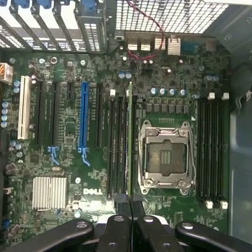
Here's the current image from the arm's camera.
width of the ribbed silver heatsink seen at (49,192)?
~0.045 m.

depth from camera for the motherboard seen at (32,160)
~0.311 m.

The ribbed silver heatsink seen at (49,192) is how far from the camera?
~0.303 m.

